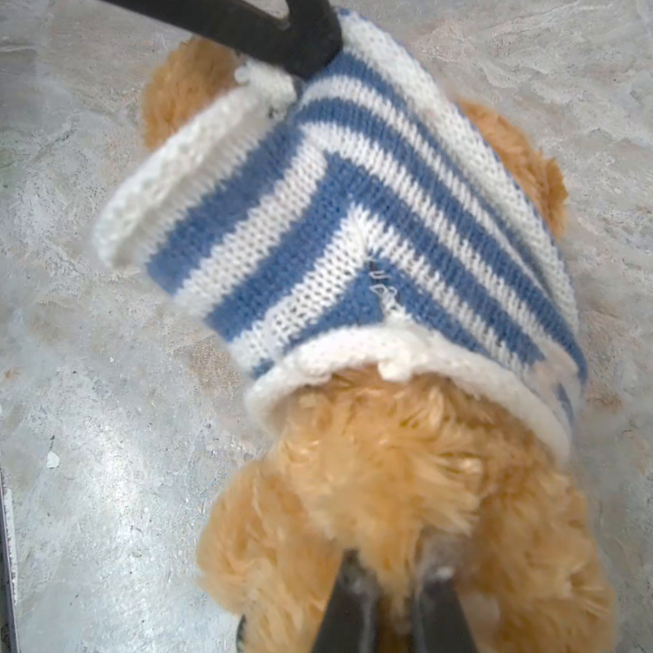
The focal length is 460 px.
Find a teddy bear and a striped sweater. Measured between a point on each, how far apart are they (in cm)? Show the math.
Teddy bear: at (416, 463), depth: about 8.8 cm
Striped sweater: at (326, 217), depth: about 10.7 cm
Gap in the image plane: about 5.0 cm
Depth gap = 10.7 - 8.8 = 1.9 cm
Straight-line distance = sqrt(gap in the image plane^2 + depth gap^2) = sqrt(5.0^2 + 1.9^2) = 5.3 cm
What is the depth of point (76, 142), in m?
0.344
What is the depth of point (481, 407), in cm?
9.9
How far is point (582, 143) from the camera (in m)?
0.376
